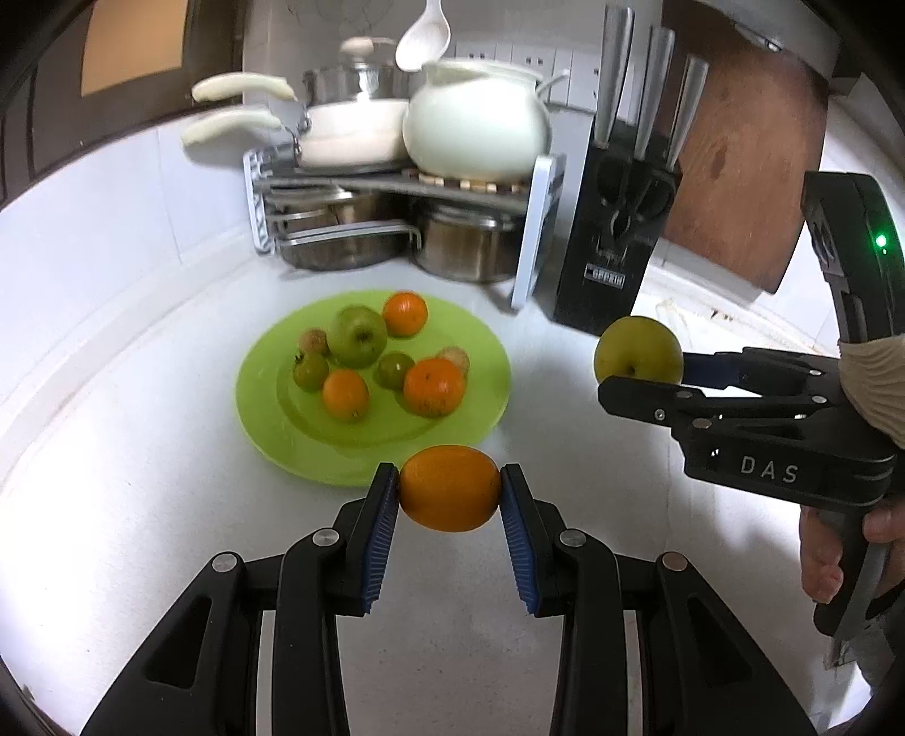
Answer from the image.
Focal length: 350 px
Operator: Does reaching the green apple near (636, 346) with the camera take a longer move than reaching the small orange near (435, 384)?
Robot: no
Operator: Working leftmost-first in the camera view, which should be grasped before the other, the green apple or the small orange near (435, 384)?
Robot: the small orange
Operator: In a frame centered on the green apple with image x pointing right, is the x coordinate of the small orange near (435, 384) negative or positive?
Robot: negative
